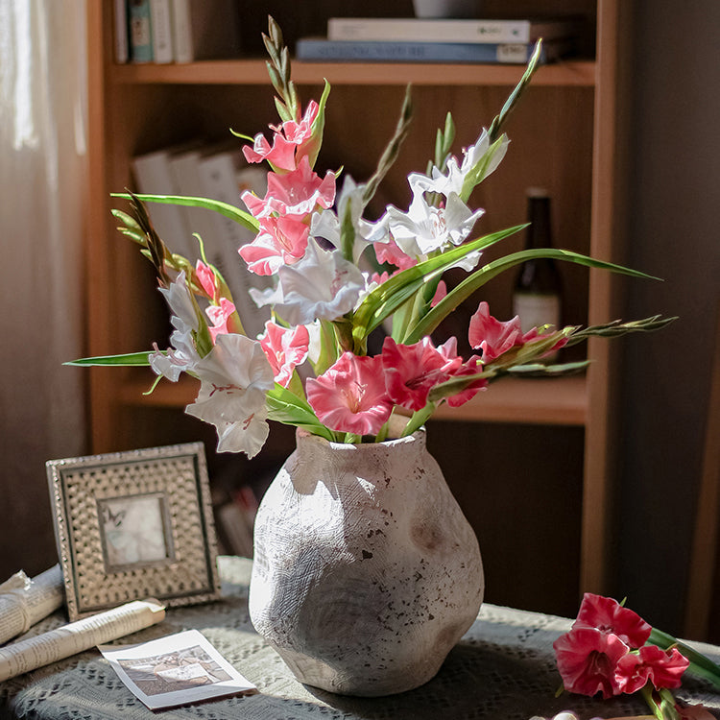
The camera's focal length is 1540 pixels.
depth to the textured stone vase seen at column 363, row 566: 142 centimeters
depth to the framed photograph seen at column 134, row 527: 166 centimeters
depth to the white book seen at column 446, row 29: 179 centimeters
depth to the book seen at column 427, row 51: 180 centimeters
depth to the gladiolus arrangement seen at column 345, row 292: 131 centimeters
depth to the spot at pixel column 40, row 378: 194 centimeters
